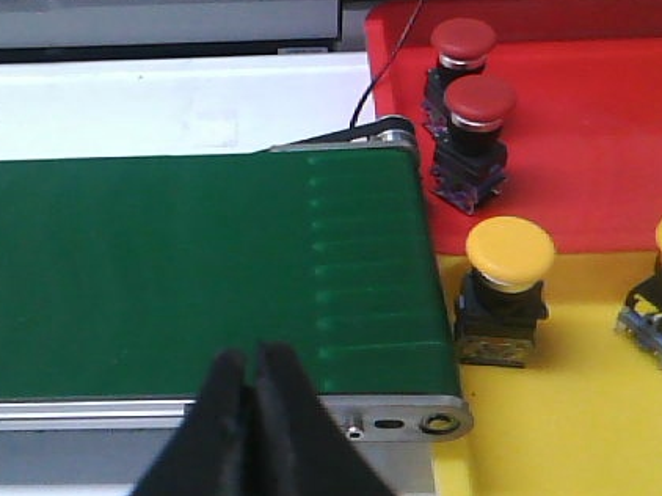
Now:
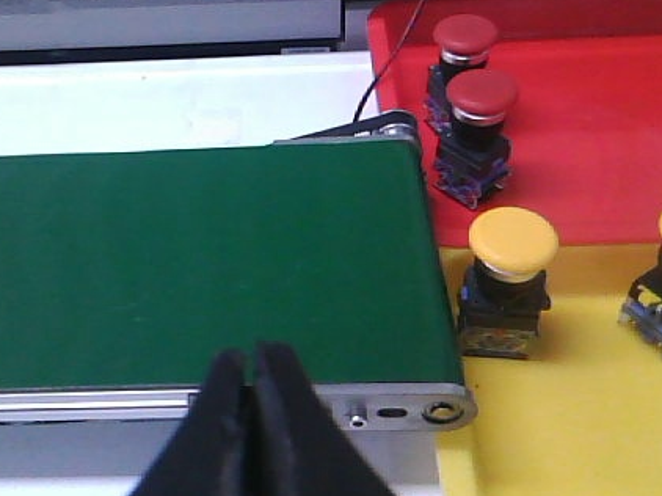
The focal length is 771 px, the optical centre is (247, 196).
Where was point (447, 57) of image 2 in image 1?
[445, 61]
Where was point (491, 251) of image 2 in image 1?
[489, 262]
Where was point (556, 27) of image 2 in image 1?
[553, 29]
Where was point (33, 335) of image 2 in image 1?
[32, 344]
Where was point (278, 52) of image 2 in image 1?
[275, 52]
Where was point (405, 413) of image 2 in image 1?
[402, 424]
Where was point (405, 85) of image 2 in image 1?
[402, 88]
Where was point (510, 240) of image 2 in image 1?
[508, 252]
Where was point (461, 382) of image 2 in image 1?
[458, 392]
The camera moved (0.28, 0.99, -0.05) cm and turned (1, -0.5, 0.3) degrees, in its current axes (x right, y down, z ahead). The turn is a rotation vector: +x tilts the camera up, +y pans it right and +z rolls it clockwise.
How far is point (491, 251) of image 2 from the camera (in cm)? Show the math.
Same point in image 1: (489, 262)
Lens distortion: small
Corrected for the turn = (489, 262) rotated by (-1, 0.5, -0.3) degrees = (497, 274)
Parallax in y = 274 − 251 = 23 px
Pixels from centre = 274 − 196 = 78 px
Depth = (focal length × move down − pixels from centre × move ahead) / parallax = (771 × 0.99 − 78 × (-0.05)) / 23 = (763.29 − (-3.9)) / 23 = 767.19 / 23 = 33.4 cm
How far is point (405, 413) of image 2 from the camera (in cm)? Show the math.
Same point in image 1: (402, 424)
Lens distortion: small
Corrected for the turn = (402, 424) rotated by (-1, 0.5, -0.3) degrees = (411, 438)
Parallax in y = 438 − 413 = 25 px
Pixels from centre = 438 − 196 = 242 px
Depth = (focal length × move down − pixels from centre × move ahead) / parallax = (771 × 0.99 − 242 × (-0.05)) / 25 = (763.29 − (-12.1)) / 25 = 775.39 / 25 = 31.0 cm
